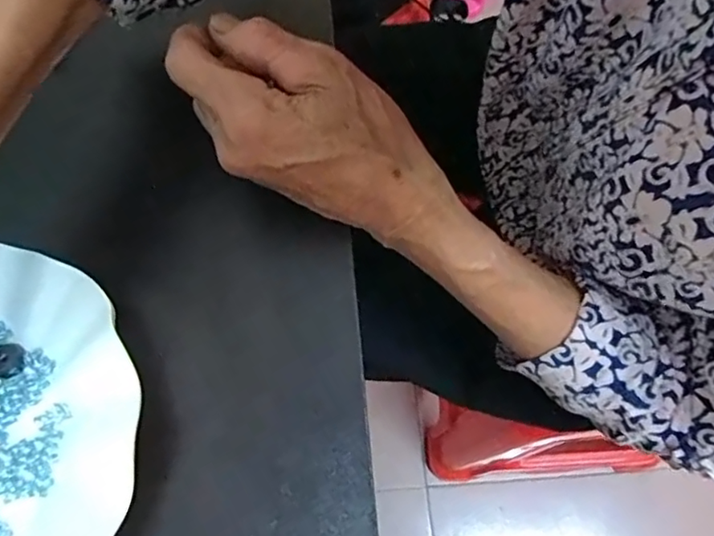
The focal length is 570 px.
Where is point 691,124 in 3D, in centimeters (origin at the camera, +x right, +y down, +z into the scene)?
(12.7, -5.5, 22.9)

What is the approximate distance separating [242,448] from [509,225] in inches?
10.38

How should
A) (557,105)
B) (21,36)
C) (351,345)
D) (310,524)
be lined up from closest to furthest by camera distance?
(21,36)
(310,524)
(351,345)
(557,105)

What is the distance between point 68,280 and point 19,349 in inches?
1.68

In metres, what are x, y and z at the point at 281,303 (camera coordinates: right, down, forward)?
(-0.039, 0.018, 0.289)

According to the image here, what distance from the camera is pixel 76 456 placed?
249mm

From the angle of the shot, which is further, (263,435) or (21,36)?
(263,435)

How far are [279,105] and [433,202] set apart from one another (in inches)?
3.15

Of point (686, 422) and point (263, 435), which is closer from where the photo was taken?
point (263, 435)

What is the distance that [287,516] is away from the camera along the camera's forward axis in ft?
0.822

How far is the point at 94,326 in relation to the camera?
25.5 cm

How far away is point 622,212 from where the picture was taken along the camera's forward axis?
0.277m

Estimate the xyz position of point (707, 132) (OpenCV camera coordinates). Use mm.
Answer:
(130, -50, 223)

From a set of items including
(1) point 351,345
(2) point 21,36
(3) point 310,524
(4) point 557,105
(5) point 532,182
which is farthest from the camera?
(5) point 532,182

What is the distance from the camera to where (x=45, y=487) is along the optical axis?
0.246 meters

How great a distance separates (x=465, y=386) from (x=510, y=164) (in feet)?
0.614

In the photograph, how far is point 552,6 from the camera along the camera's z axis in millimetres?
324

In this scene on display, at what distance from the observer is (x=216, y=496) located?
0.252 m

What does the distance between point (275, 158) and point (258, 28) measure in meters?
0.057

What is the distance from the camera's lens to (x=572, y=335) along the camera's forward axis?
0.293m

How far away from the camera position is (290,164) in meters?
0.247

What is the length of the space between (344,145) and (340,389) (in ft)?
0.365

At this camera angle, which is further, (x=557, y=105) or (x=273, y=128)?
(x=557, y=105)
